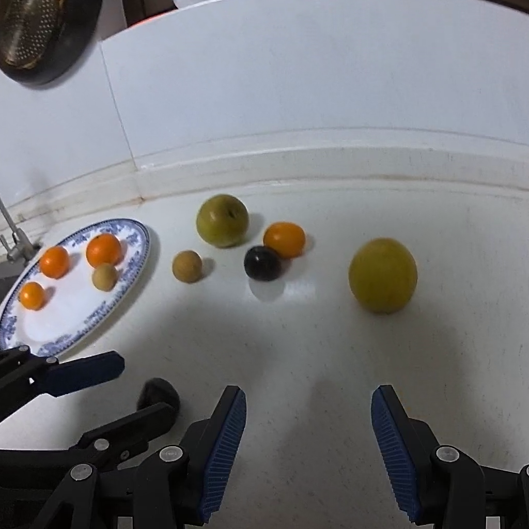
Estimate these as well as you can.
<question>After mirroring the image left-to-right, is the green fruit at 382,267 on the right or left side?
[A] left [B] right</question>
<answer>A</answer>
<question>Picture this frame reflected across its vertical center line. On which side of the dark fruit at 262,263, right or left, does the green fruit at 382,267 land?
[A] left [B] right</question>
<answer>A</answer>
